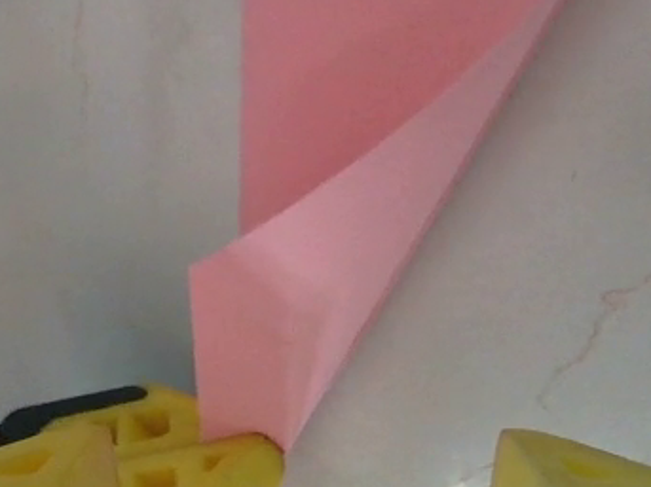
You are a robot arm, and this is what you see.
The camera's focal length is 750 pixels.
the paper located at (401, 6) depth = 151 millimetres
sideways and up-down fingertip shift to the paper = Right 19 millimetres, then up 39 millimetres
